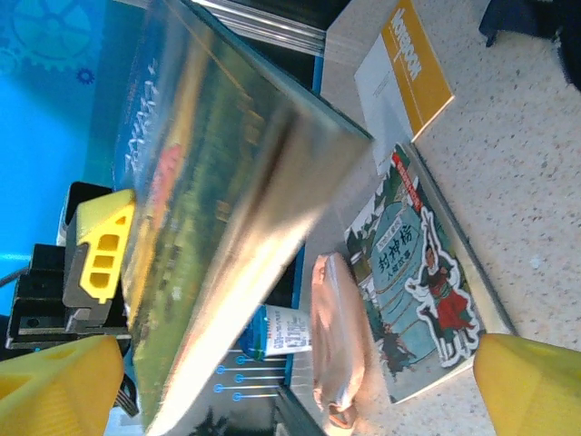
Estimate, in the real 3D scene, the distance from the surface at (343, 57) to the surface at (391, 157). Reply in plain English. Around 0.273m.
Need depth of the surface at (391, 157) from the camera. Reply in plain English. 0.438m.
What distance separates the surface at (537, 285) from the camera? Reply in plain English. About 0.250m.
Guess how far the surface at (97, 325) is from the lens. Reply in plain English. Estimated at 0.211m.
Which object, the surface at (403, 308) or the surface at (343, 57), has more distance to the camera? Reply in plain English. The surface at (343, 57), it's more distant.
